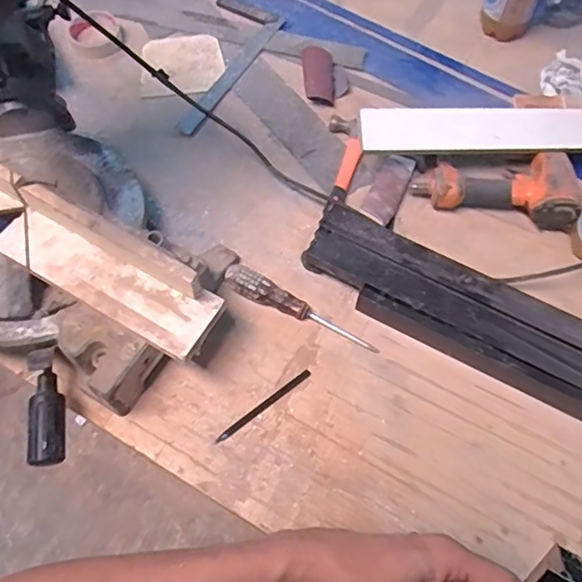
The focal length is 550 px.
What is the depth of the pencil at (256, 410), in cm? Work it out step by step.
Edges: (215, 442), (309, 371)
Actual size across the line of sight ~ 14.4 cm
Size in the image = sqrt((309 - 215)**2 + (442 - 371)**2) = 118 px
Distance = focal length * actual size / size in the image = 550 * 14.4 / 118 = 67.1 cm
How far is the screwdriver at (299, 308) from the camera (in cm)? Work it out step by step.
Edges: (226, 270), (376, 353)
Actual size across the line of sight ~ 22.1 cm
Size in the image = sqrt((376 - 226)**2 + (353 - 270)**2) = 171 px
Distance = focal length * actual size / size in the image = 550 * 22.1 / 171 = 71.1 cm
